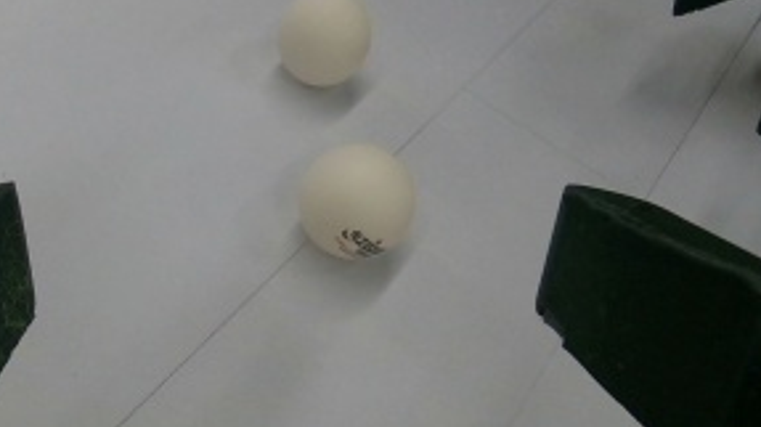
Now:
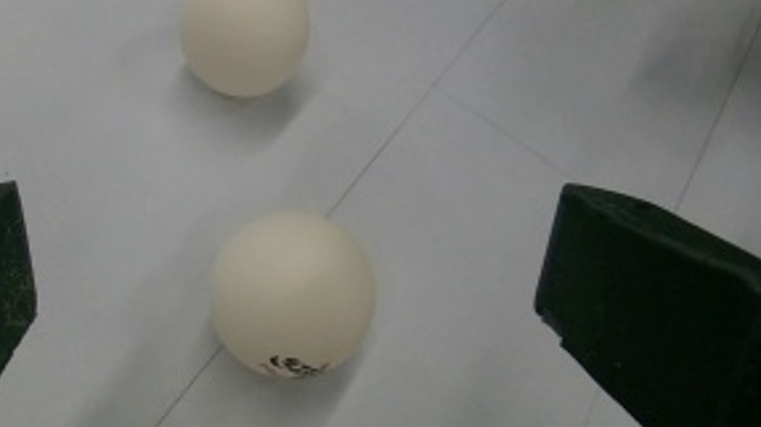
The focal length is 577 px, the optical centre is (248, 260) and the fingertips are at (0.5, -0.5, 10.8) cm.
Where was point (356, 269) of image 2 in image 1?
[404, 183]
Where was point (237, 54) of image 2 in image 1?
[319, 50]
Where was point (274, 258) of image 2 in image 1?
[348, 167]
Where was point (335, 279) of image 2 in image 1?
[389, 184]
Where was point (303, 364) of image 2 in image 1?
[364, 237]
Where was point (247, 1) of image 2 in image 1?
[326, 16]
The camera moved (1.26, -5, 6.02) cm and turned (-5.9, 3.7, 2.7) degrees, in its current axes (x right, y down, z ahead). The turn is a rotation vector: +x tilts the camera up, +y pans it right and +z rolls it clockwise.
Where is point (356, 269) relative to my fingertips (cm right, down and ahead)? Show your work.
Match in image 1: (404, 183)
Lens distortion: small
Corrected for the turn = (404, 183) rotated by (5.9, -3.7, -2.7) degrees = (362, 117)
Shift in y = 117 - 269 = -152 px
Pixels from centre = 117 - 260 = -143 px
Depth = (focal length · move down - pixels from centre · move ahead) / shift = (577 · (-5) - (-143) · 6.02) / (-152) = (-2885 - (-860.86)) / (-152) = -2024.14 / (-152) = 13.3 cm
Right of the camera = (x - centre x) · depth / focal length = (356 - 248) · 13.3 / 577 = 2.5 cm
Down from the camera = (y - centre y) · depth / focal length = (269 - 260) · 13.3 / 577 = 0.2 cm
From the fingertips = (right, down, depth) - fingertips = (2.5, 0.2, 13.3) - (0.5, -0.5, 10.8) = (2.0, 0.7, 2.5) cm
Is that point where the fingertips would close? no
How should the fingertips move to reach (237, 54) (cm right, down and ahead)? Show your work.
Match in image 1: (319, 50)
Lens distortion: small
Corrected for the turn = (319, 50) rotated by (5.9, -3.7, -2.7) degrees = (272, -21)
Shift in y = -21 - 54 = -75 px
Pixels from centre = -21 - 260 = -281 px
Depth = (focal length · move down - pixels from centre · move ahead) / shift = (577 · (-5) - (-281) · 6.02) / (-75) = (-2885 - (-1691.62)) / (-75) = -1193.38 / (-75) = 15.9 cm
Right of the camera = (x - centre x) · depth / focal length = (237 - 248) · 15.9 / 577 = -0.3 cm
Down from the camera = (y - centre y) · depth / focal length = (54 - 260) · 15.9 / 577 = -5.7 cm
From the fingertips = (right, down, depth) - fingertips = (-0.3, -5.7, 15.9) - (0.5, -0.5, 10.8) = (-0.8, -5.2, 5.1) cm
Is that point where the fingertips would close? no
